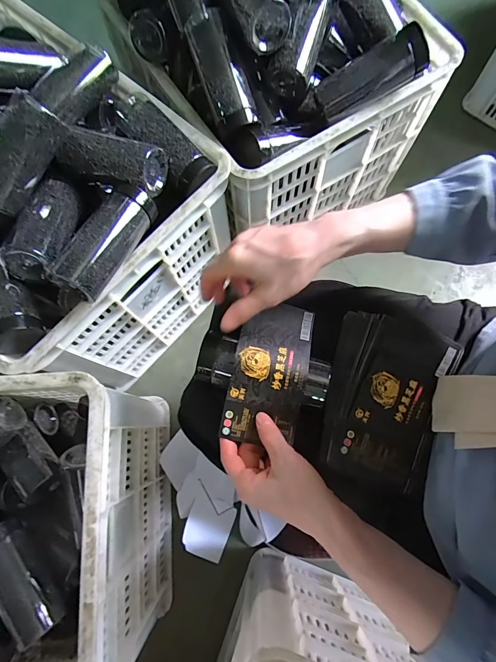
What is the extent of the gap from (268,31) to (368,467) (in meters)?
0.569

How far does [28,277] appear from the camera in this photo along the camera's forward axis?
0.460 meters

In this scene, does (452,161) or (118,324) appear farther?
(452,161)

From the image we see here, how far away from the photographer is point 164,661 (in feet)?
2.229

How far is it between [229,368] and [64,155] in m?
0.359

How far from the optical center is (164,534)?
700 millimetres

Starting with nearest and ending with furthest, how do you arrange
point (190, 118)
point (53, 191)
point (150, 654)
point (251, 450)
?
1. point (251, 450)
2. point (53, 191)
3. point (190, 118)
4. point (150, 654)

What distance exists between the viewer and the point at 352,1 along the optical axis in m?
0.535

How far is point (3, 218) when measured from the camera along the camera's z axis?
1.492 ft

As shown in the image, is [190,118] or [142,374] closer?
[190,118]

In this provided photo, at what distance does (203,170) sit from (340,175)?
30.1cm

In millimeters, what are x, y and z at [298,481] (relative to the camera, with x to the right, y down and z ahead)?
(49, 145, 350)

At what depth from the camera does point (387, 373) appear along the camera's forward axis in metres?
0.420

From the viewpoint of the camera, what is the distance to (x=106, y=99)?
56.7 centimetres

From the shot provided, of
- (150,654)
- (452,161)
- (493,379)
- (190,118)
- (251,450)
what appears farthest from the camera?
(452,161)

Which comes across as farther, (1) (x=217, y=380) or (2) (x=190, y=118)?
(2) (x=190, y=118)

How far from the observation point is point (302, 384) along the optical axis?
41.3 centimetres

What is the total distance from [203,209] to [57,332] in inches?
10.51

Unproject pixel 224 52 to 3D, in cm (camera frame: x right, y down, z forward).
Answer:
(-3.3, -38.9, 50.9)

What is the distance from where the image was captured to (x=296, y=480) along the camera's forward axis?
351mm

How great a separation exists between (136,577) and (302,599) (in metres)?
0.255

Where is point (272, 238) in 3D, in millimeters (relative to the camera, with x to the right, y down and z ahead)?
(25, -92, 361)

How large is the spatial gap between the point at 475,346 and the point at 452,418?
11.2 cm
